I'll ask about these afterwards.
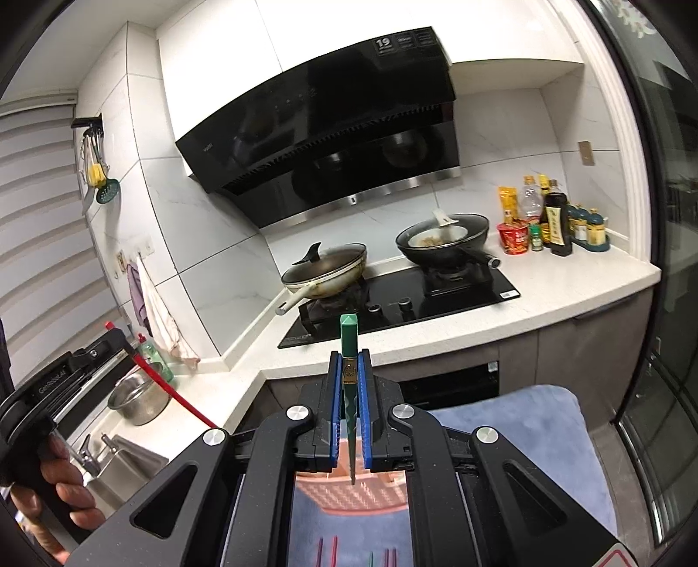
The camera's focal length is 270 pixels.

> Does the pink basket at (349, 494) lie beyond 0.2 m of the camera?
Yep.
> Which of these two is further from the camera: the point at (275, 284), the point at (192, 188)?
point at (275, 284)
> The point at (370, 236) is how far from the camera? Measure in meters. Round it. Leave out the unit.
1.14
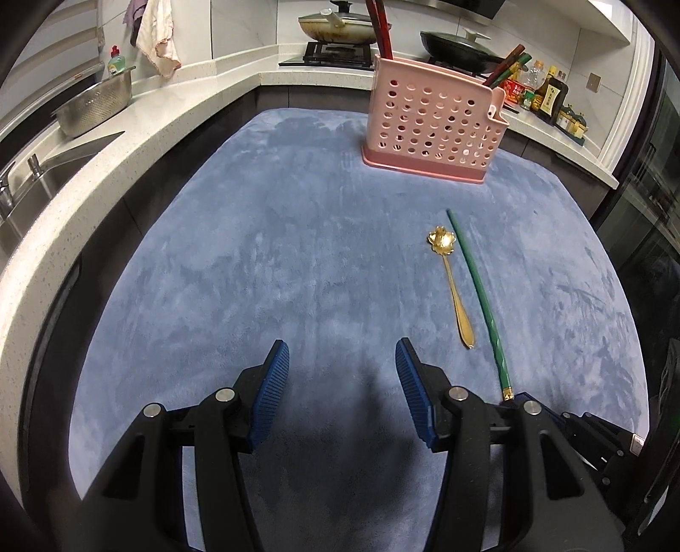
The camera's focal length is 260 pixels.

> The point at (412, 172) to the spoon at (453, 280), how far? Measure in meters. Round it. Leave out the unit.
0.17
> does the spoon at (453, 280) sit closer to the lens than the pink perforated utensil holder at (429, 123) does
Yep.
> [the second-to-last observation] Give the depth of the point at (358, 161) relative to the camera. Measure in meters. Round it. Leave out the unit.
0.89
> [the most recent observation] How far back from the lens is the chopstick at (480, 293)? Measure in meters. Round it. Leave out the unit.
0.21
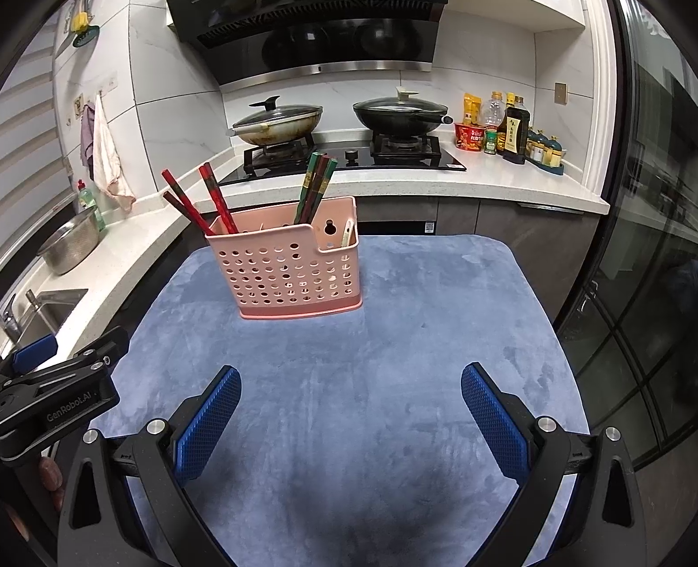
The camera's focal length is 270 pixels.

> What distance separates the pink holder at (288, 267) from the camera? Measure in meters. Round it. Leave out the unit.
0.33
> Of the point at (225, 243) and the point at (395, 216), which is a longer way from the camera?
point at (395, 216)
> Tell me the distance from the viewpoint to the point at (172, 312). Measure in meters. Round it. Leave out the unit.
0.41
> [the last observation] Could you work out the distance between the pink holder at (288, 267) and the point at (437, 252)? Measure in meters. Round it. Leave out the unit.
0.28
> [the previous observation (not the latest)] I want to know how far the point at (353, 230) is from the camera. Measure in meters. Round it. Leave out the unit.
0.25
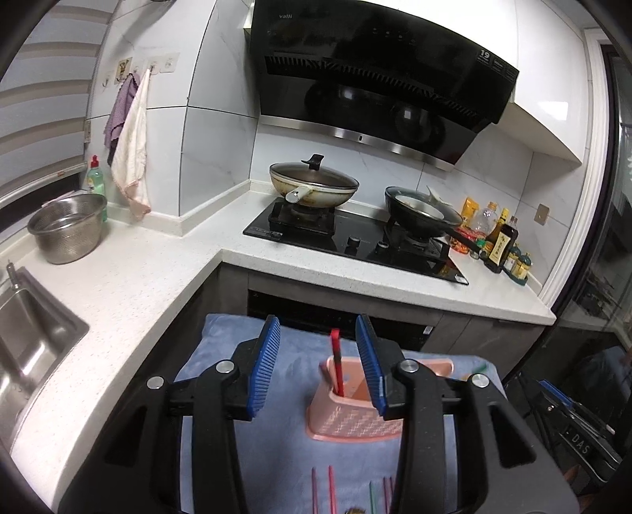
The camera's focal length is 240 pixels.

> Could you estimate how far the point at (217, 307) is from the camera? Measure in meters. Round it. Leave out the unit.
0.70
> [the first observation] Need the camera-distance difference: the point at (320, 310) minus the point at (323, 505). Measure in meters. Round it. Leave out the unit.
0.63
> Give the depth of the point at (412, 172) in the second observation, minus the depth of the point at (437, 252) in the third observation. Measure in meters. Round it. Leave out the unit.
-0.16
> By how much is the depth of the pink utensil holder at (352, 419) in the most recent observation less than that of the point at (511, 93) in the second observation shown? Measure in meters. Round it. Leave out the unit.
0.47
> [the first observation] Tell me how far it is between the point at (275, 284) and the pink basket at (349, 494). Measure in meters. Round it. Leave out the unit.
1.05
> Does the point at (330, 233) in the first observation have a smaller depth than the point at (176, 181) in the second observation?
Nope.
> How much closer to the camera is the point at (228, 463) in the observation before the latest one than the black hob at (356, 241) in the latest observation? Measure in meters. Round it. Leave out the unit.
0.50
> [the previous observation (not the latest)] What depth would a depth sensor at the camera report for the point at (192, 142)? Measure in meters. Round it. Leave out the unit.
0.80
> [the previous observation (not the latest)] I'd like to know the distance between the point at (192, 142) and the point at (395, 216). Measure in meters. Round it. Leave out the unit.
0.80
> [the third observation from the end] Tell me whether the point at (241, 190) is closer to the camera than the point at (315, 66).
Yep.
